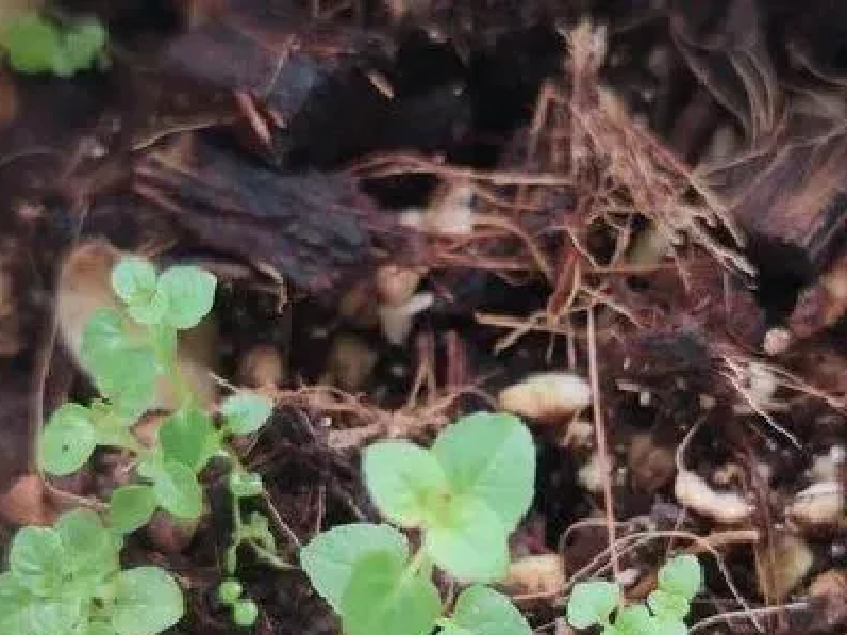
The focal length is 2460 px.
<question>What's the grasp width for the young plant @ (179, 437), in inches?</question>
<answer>0.7 in</answer>
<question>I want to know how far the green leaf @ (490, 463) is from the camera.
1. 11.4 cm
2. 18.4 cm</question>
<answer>2</answer>
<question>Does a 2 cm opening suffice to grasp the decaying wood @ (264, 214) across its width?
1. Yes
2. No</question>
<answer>1</answer>
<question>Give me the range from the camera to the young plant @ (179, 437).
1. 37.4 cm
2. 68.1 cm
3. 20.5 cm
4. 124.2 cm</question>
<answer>3</answer>
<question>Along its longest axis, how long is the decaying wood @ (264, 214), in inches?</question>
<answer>0.9 in</answer>
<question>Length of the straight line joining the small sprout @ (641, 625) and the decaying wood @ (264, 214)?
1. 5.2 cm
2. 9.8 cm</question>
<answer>1</answer>
